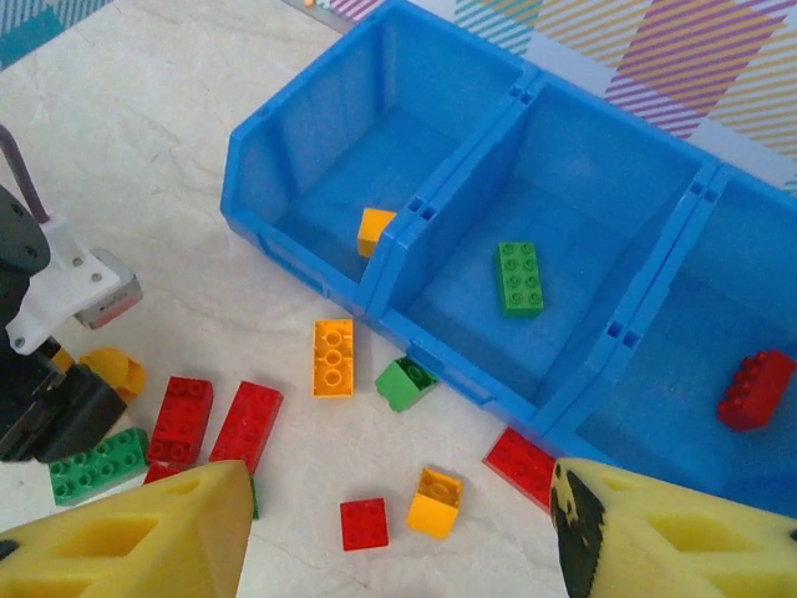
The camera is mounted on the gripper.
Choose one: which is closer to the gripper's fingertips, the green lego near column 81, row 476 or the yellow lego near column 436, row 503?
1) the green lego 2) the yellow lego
2) the yellow lego
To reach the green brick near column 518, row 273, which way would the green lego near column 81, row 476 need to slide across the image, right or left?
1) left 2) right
2) right
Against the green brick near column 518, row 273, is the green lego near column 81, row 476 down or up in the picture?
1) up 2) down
2) down
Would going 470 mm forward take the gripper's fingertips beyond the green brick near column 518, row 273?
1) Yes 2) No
1) Yes
